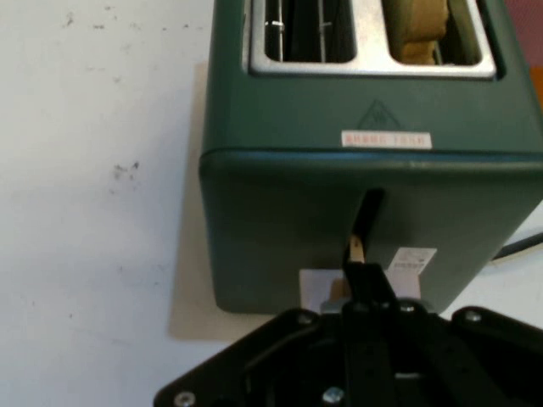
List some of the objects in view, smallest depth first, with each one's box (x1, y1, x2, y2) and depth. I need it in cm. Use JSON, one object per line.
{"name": "dark green toaster", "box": [199, 0, 543, 314], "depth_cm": 18.3}
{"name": "black power cord", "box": [493, 232, 543, 260], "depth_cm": 34.2}

